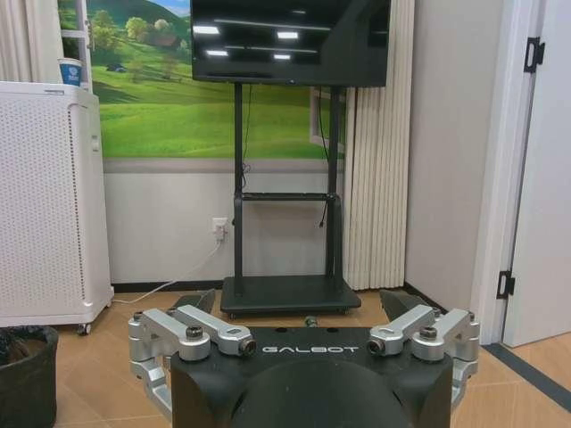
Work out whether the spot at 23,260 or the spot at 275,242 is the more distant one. the spot at 275,242
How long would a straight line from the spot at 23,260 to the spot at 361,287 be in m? about 1.67 m
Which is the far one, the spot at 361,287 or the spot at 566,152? the spot at 361,287
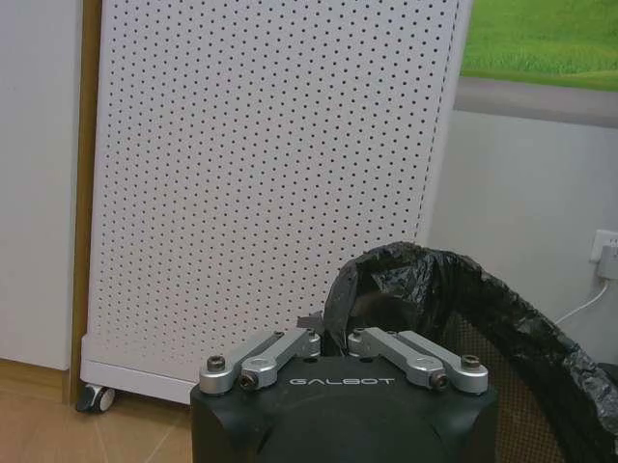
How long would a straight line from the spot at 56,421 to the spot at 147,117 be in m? about 0.53 m
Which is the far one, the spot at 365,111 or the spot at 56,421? the spot at 56,421
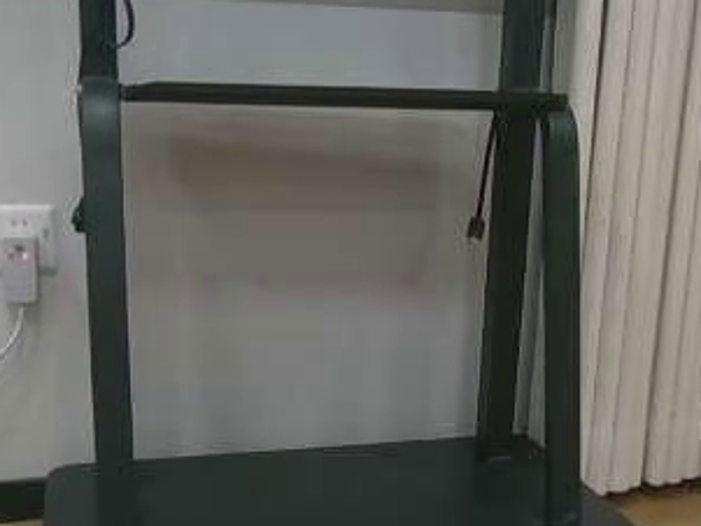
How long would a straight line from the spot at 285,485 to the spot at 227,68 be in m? about 0.54 m
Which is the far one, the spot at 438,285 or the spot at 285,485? the spot at 438,285
